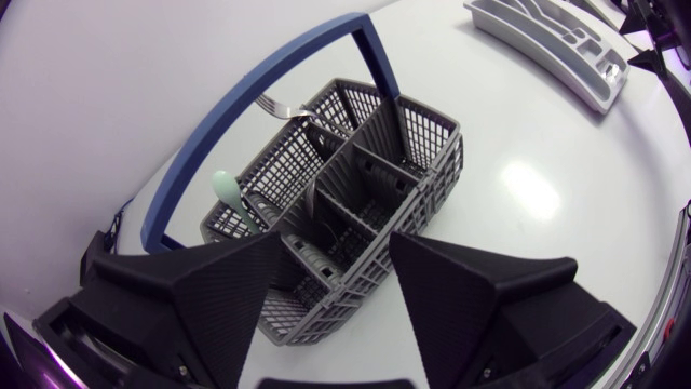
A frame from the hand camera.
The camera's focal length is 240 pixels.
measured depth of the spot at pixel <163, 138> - 0.528 m
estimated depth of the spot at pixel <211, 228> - 0.224 m
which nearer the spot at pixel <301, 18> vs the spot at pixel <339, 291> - the spot at pixel <339, 291>
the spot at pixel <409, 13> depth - 0.503 m
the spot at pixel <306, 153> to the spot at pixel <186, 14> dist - 0.443 m
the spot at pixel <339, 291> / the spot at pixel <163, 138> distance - 0.619 m
